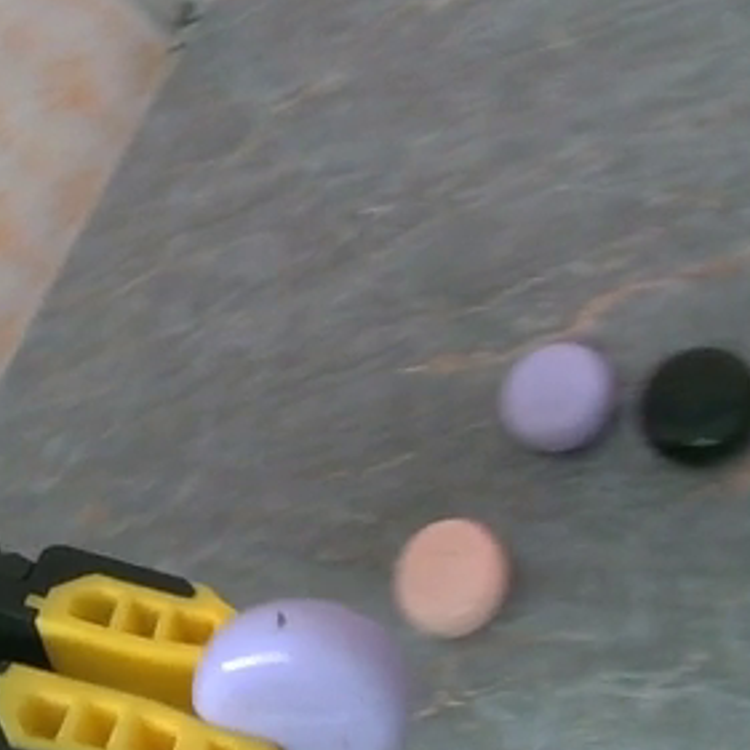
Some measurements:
Which horizontal direction does the lavender disc at (x=559, y=396) take toward the black disc at (x=700, y=404) in this image, right or left?
=> right
Which way does the black disc at (x=700, y=404) have to go in the picture to reach the pink disc at (x=452, y=575)? Up or down?
=> down
which way does the black disc at (x=700, y=404) need to move to get to the pink disc at (x=452, y=575)? left or right?
=> left
Is the lavender disc at (x=559, y=396) too big across to fit between gripper fingers set to 100 mm?
=> no
is the pink disc at (x=452, y=575) too wide for a gripper opening of 70 mm?
=> no
which way does the pink disc at (x=452, y=575) move in the image to get to the lavender disc at (x=559, y=396), up or down?
=> up
